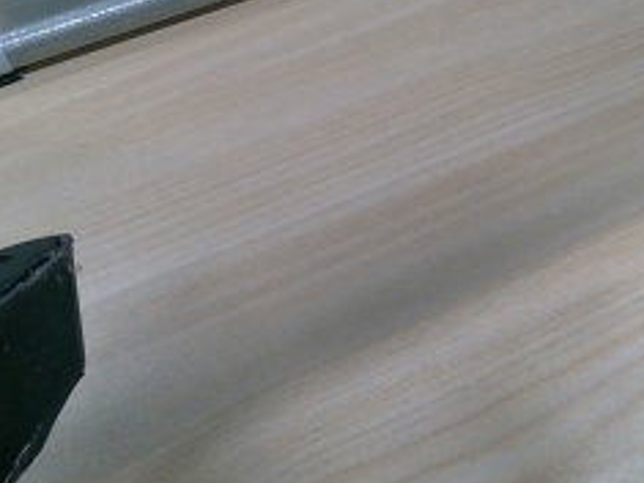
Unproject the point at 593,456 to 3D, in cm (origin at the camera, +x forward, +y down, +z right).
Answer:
(11.5, 4.1, 5.2)

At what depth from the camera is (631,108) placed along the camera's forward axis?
15.7 cm

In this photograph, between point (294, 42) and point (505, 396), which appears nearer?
point (505, 396)

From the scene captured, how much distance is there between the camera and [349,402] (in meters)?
0.120

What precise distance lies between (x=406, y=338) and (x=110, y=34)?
0.117m

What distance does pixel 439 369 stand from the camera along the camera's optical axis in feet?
0.404

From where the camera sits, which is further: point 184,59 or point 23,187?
point 184,59

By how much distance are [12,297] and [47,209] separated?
7.6cm

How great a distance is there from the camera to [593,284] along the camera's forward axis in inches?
5.20

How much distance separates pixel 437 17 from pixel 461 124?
0.132 ft

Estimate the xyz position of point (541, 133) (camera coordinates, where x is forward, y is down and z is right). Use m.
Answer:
(0.153, -0.028, 0.056)

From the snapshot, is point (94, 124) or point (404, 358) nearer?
point (404, 358)

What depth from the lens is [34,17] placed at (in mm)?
159

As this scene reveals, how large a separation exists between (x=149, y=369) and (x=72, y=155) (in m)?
0.061

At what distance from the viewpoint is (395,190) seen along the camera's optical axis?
144mm

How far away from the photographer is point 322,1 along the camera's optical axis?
0.176 meters

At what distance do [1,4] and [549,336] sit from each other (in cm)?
17.2

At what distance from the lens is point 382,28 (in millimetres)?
171

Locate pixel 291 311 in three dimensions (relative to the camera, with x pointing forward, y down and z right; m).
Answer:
(0.129, 0.015, -0.007)

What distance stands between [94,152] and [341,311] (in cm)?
7.5

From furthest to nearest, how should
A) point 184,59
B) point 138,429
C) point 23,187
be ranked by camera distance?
point 184,59 > point 23,187 > point 138,429

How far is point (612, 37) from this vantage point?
0.557ft

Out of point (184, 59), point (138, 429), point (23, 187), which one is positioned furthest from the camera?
point (184, 59)
